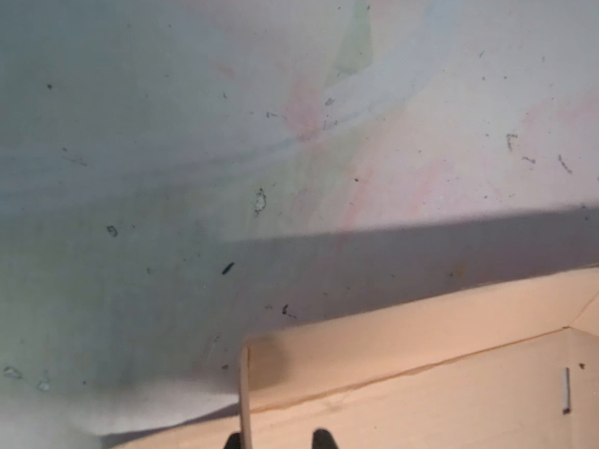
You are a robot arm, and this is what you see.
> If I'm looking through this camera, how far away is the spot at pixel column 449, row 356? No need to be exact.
Close to 6 in.
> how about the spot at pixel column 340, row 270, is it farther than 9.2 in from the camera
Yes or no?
No.
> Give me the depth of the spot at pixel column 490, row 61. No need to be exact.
Roughly 6 in from the viewpoint.
